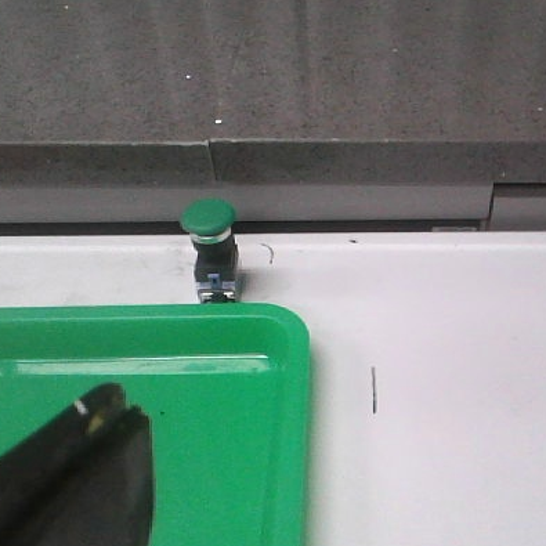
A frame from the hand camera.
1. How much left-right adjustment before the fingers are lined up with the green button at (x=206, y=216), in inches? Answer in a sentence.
The lateral move that lines the hand up with the green button at (x=206, y=216) is 4.2 inches left.
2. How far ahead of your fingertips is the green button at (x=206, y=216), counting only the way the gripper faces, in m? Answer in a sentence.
Along the gripper's pointing direction, the green button at (x=206, y=216) lies ahead of the fingertips by 0.357 metres.
